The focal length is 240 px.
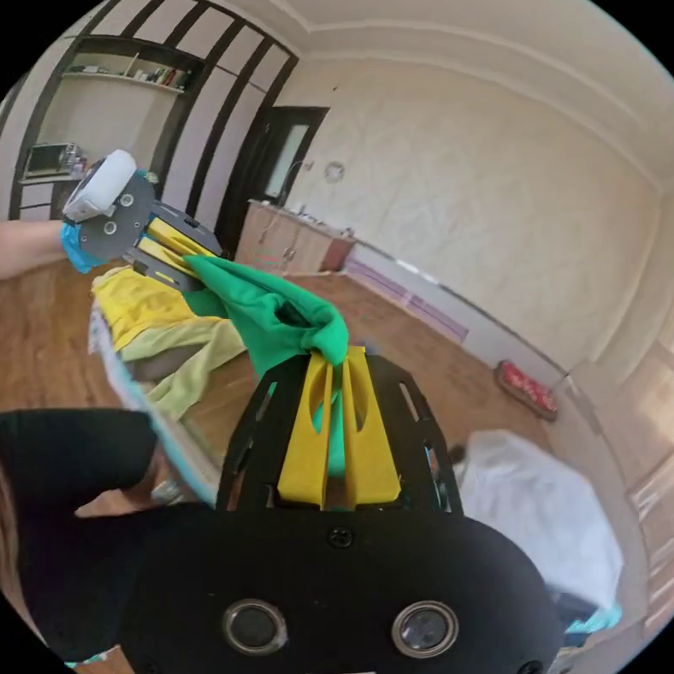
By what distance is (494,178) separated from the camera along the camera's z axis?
1653 millimetres

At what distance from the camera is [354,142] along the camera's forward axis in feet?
7.379

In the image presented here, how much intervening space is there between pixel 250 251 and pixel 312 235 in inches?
33.91

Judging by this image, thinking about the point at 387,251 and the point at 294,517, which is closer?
the point at 294,517

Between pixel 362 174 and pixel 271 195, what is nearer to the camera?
pixel 362 174

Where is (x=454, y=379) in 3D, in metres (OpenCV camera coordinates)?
(0.730, 0.255, 1.371)

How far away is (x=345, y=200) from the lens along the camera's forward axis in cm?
243.1

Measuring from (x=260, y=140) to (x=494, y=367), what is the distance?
3932 mm

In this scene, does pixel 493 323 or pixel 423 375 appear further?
pixel 493 323

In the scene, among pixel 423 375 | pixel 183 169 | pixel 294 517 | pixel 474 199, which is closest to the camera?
pixel 294 517

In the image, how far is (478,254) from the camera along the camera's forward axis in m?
1.884

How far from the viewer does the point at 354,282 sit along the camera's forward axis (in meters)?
2.336

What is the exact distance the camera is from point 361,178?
229.6 centimetres

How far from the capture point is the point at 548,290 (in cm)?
161.1

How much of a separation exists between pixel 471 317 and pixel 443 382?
107.7 centimetres

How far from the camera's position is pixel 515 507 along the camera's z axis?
0.680 feet

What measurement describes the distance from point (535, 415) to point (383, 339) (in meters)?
1.475

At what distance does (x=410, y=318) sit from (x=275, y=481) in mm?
2120

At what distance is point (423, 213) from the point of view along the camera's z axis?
81.15 inches

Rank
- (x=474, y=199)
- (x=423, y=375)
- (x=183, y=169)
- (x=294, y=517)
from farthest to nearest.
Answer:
(x=183, y=169), (x=474, y=199), (x=423, y=375), (x=294, y=517)

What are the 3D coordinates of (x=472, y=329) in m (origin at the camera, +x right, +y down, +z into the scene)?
(1.252, -0.081, 2.020)

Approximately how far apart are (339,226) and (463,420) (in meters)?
2.268

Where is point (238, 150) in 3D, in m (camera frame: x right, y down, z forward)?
(-1.361, -2.588, 2.611)
